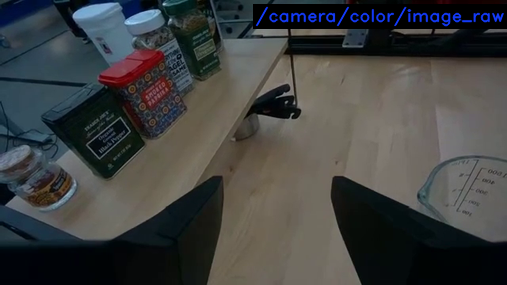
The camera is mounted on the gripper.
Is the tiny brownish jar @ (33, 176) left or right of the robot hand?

left

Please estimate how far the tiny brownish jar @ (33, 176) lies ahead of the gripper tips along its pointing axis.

11.4 centimetres

